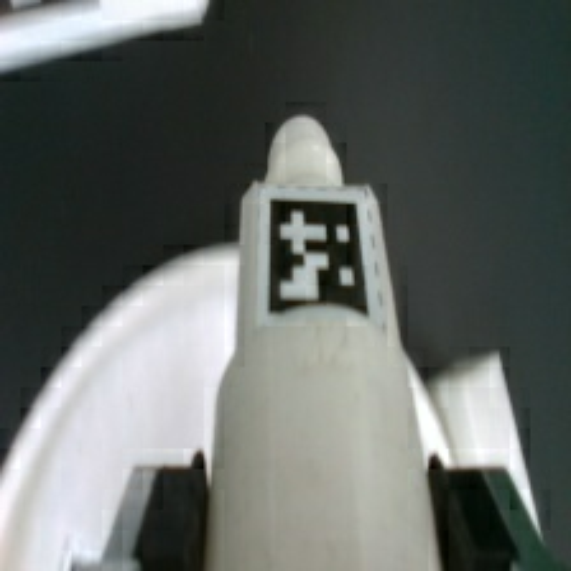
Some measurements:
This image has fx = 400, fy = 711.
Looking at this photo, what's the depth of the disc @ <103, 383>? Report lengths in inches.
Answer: approximately 6.4 inches
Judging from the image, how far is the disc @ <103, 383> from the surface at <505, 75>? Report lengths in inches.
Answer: approximately 9.2 inches
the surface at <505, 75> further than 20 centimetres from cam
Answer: yes
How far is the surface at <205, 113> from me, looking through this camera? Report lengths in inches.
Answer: approximately 7.6 inches
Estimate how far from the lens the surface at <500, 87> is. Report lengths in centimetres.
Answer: approximately 23.4 centimetres
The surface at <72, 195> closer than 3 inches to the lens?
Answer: no
